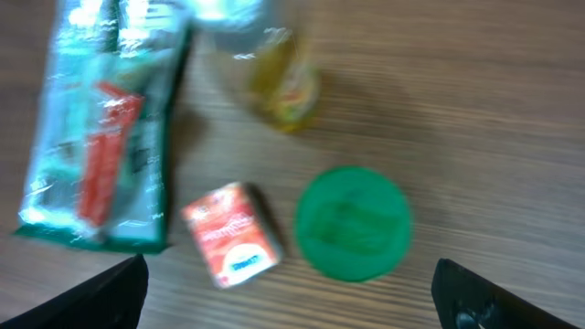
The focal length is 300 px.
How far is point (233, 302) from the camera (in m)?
0.261
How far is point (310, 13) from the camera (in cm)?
25.8
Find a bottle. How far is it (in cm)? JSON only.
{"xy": [250, 22], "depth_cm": 26.6}
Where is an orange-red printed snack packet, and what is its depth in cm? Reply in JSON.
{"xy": [232, 237], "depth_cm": 23.4}
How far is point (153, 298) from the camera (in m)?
0.273
